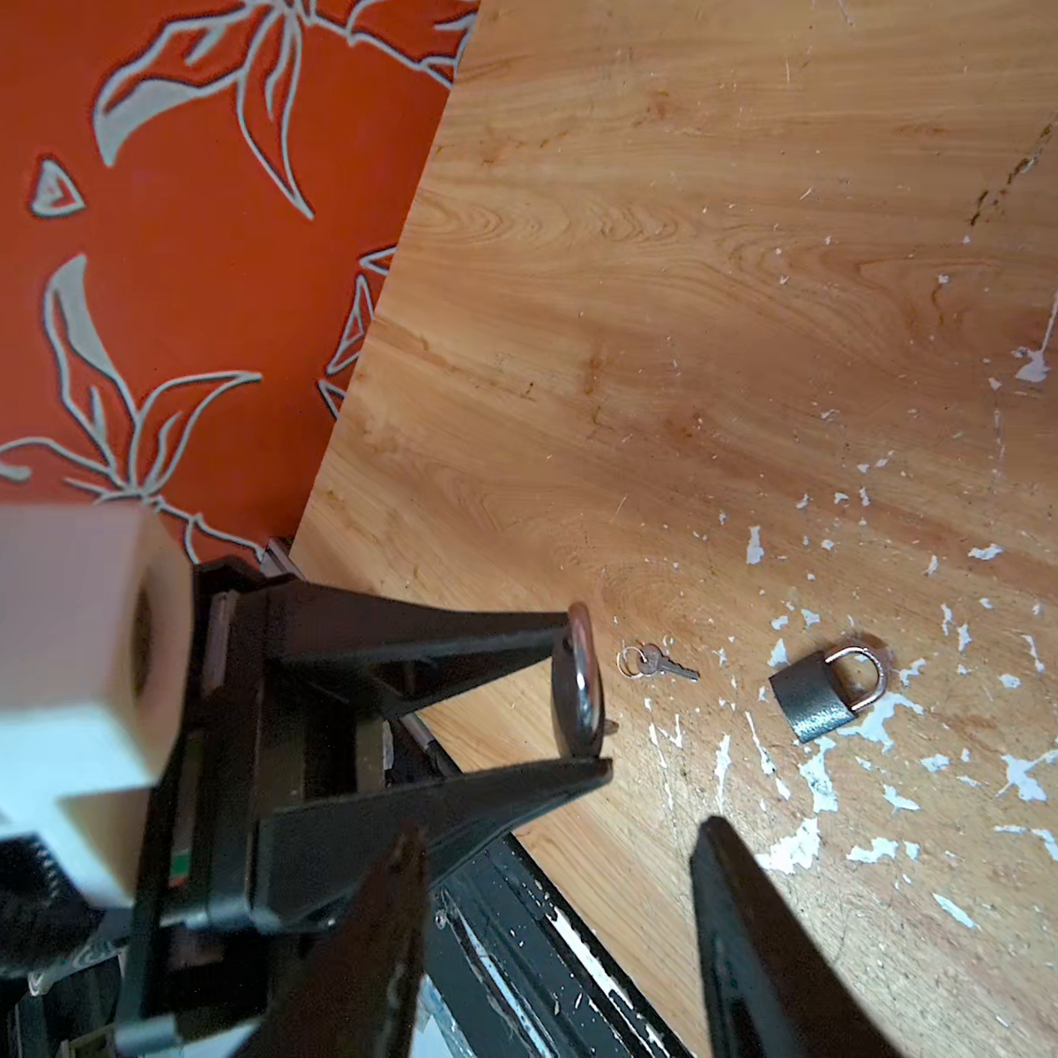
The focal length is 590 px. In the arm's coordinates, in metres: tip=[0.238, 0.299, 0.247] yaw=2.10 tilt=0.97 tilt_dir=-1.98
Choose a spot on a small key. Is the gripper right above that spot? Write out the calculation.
Small key: pixel (659, 661)
Going straight down, the gripper lands at: (899, 739)
Offset right in the picture ≈ -0.121 m
Offset up in the picture ≈ 0.035 m
Picture right, in the arm's axes = (cos(yaw), sin(yaw)) = (cos(2.10), sin(2.10)) = (-0.505, 0.863)
Picture up, in the arm's axes = (-sin(yaw), cos(yaw)) = (-0.863, -0.505)
Move = offset right × picture right + offset up × picture up = -0.121 × (-0.505, 0.863) + 0.035 × (-0.863, -0.505) = (0.031, -0.122) m
Goal = tip + move = (0.238, 0.299) + (0.031, -0.122) = (0.269, 0.177) m
Length of the move = √(0.031² + (-0.122)²) = 0.126 m
Lined up (within 0.02 m)? 0.126 ≥ 0.02, so no
